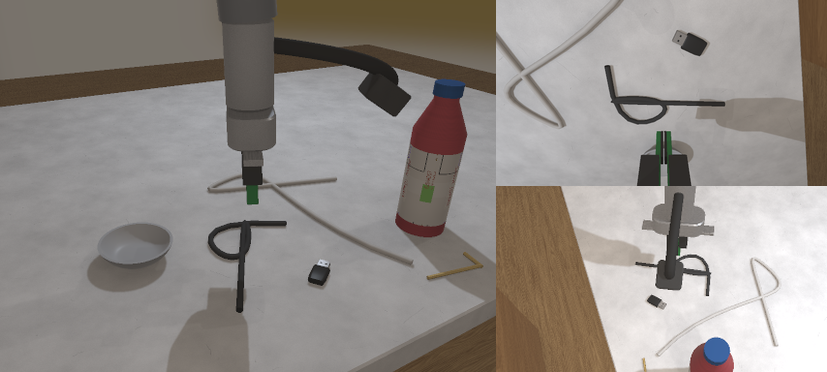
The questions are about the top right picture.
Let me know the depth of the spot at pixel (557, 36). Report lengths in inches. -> From where the picture was taken, the spot at pixel (557, 36) is about 6.3 in away.
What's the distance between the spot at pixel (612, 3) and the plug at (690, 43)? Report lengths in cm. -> The spot at pixel (612, 3) and the plug at (690, 43) sit about 8.5 cm from each other.
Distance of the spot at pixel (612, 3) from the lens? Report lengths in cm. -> Looking through the camera, the spot at pixel (612, 3) is about 13.9 cm away.
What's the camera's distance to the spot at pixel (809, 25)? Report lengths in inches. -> The z-distance from the camera to the spot at pixel (809, 25) is 22.4 in.
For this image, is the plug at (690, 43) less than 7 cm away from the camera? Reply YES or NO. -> NO.
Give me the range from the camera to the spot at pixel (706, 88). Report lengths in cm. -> The depth of the spot at pixel (706, 88) is 19.7 cm.
